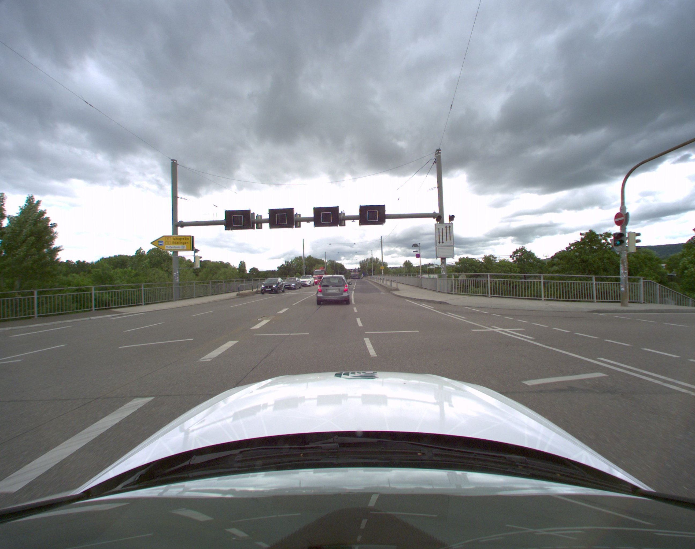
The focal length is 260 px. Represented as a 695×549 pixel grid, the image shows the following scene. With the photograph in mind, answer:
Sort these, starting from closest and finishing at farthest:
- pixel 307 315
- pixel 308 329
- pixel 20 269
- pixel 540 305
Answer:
pixel 308 329 < pixel 307 315 < pixel 540 305 < pixel 20 269

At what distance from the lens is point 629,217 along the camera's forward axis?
11116mm

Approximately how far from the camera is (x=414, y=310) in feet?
36.9

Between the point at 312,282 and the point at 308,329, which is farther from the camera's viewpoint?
the point at 312,282

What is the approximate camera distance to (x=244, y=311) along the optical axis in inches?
479

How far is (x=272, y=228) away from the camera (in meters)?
19.4

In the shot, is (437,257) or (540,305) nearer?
(540,305)

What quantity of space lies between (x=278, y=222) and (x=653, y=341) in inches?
707

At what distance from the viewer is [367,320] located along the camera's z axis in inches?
356

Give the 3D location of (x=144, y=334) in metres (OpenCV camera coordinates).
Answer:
(-6.20, 1.82, 7.74)

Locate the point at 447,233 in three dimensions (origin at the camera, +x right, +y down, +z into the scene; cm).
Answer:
(667, -276, 1830)

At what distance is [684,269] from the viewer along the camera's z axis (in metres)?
20.7

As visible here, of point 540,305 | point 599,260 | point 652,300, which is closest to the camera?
point 540,305

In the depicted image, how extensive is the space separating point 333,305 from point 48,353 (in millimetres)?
9486

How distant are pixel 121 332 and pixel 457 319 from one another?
10.9 m

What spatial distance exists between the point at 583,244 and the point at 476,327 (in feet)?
53.9

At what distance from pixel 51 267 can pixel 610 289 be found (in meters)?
31.8

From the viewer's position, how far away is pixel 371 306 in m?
12.9

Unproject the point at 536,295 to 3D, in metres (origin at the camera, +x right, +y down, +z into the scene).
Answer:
(9.22, 1.13, 12.98)

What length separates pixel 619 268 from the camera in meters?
18.2

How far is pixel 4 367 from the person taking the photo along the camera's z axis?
512cm

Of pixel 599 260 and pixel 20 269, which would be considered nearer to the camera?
pixel 20 269

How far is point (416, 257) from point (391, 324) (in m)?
15.9
